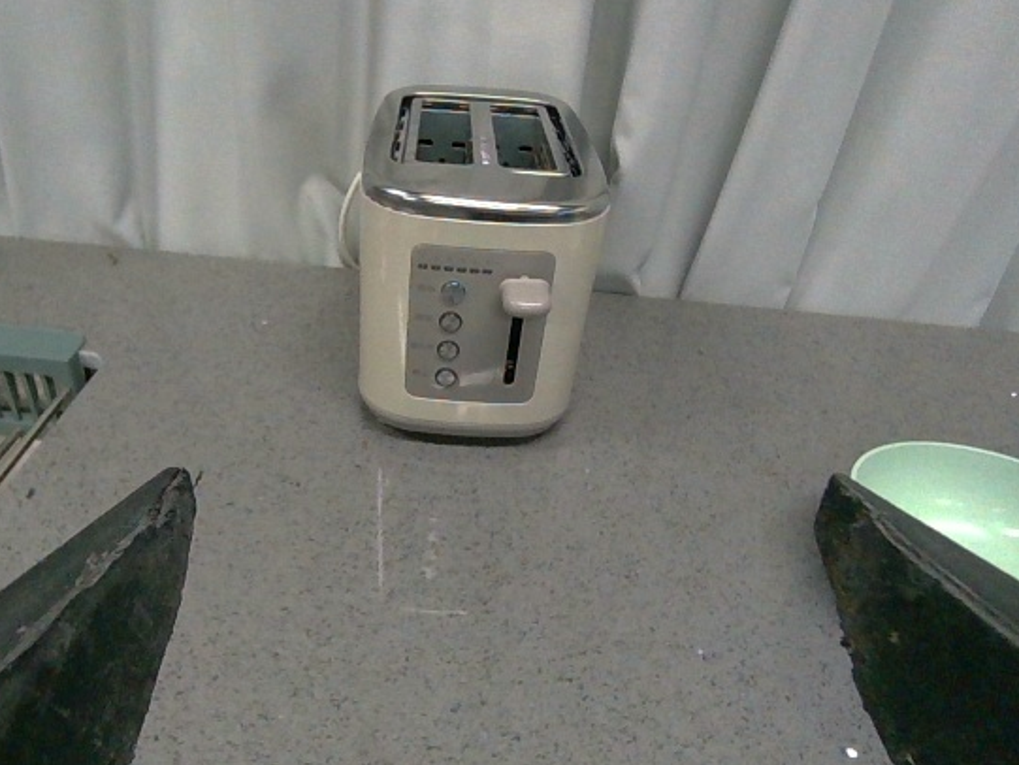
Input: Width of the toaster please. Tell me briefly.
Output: I'd say 140 mm.
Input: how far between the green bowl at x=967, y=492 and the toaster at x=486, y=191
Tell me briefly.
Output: Roughly 348 mm.
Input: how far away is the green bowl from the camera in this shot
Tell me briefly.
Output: It's roughly 457 mm from the lens.
